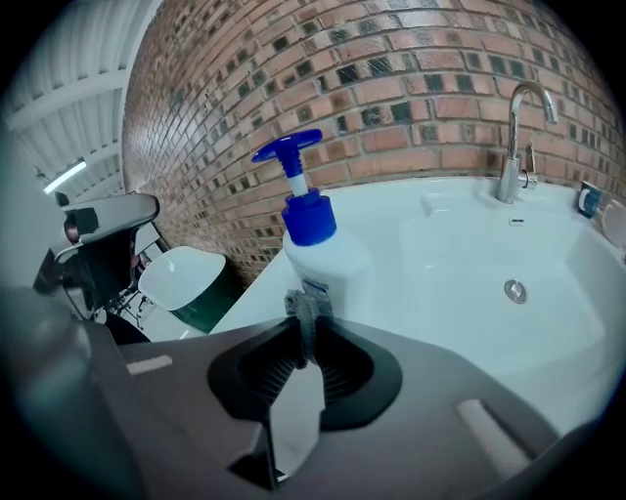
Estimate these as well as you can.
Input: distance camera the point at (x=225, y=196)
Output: Looks like 64.4 centimeters.
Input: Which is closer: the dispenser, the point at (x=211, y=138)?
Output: The dispenser is in front.
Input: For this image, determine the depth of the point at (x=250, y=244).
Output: The camera is 80.1 centimeters from the point at (x=250, y=244).
